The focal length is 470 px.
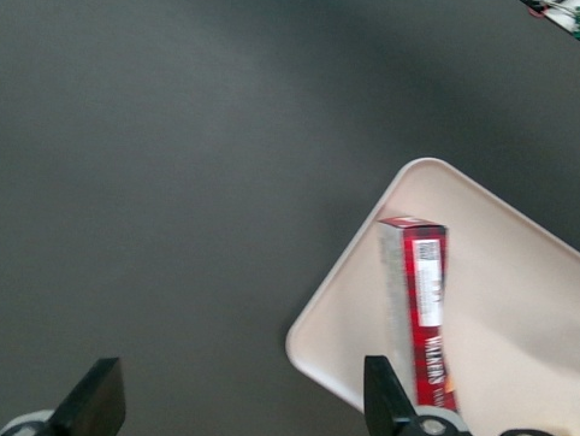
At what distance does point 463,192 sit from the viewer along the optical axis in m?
0.491

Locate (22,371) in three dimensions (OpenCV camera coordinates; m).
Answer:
(-0.302, 0.173, 0.515)

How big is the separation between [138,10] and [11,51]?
0.147m

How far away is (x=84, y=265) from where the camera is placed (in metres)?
0.505

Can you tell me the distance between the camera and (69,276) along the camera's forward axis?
506 millimetres

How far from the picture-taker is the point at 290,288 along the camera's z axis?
50.3 cm

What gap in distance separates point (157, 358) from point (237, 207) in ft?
0.622

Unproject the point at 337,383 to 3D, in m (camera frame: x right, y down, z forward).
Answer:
(0.051, 0.179, 0.507)

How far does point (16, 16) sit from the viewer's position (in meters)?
0.487

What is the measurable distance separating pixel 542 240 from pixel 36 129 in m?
0.551

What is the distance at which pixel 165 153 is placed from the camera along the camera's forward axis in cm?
49.5

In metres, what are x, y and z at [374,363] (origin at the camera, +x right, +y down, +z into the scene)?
(0.026, 0.044, 0.142)

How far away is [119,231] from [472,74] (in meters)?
0.408

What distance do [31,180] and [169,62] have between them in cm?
19.8

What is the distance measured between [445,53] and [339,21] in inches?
4.49

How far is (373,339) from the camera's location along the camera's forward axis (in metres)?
0.503

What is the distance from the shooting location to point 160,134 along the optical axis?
19.44 inches

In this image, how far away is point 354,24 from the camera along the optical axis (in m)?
0.483
